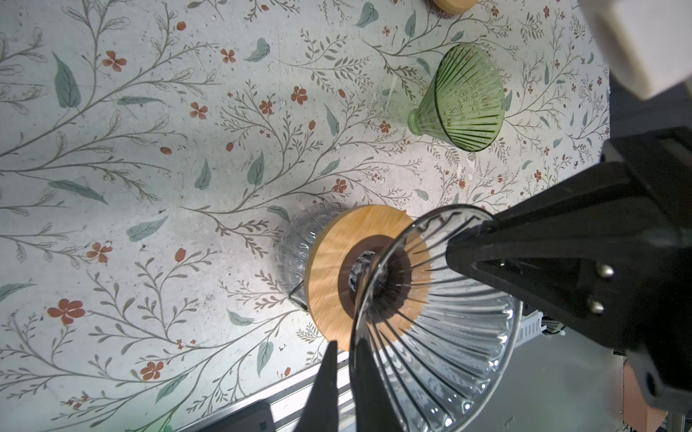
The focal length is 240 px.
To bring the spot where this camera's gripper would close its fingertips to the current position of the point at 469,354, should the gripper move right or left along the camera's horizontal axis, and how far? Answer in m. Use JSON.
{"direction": "right", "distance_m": 0.073}

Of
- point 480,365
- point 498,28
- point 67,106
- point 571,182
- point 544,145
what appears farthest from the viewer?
point 544,145

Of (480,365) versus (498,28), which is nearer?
(480,365)

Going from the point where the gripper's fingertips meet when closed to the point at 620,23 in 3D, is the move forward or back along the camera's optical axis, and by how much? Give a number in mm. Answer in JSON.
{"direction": "back", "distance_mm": 31}

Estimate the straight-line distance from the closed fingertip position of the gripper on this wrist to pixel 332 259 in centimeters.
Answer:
6.9

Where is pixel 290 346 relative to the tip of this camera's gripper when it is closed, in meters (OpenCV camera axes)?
(-0.059, 0.080, 0.167)

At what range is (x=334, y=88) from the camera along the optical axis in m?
0.262

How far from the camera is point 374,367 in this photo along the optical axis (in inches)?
3.10

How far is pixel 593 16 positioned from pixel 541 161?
0.441 m

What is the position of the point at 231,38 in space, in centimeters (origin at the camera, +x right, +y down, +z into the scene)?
(-10.4, -15.1, 22.0)

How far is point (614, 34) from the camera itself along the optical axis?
0.066 metres

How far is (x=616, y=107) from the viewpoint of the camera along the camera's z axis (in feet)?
1.787

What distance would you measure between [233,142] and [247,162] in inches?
0.77

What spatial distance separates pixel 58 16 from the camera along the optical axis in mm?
175

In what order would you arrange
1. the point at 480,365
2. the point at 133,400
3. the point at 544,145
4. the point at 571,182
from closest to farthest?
the point at 571,182, the point at 480,365, the point at 133,400, the point at 544,145

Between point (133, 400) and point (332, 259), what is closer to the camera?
point (332, 259)

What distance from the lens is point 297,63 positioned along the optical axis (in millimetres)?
245

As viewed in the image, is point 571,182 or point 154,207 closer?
point 571,182

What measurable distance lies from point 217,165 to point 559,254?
0.809 feet

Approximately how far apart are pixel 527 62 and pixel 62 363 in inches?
25.33

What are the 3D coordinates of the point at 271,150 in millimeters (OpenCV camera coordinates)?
(-73, -61, 241)

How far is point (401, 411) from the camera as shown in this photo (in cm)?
12.0

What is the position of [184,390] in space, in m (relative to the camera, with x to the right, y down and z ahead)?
(-0.149, 0.150, 0.223)

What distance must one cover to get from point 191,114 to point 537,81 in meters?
0.506

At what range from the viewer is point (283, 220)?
24.9 centimetres

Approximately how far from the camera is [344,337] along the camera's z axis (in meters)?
0.165

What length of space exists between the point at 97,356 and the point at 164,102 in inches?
7.97
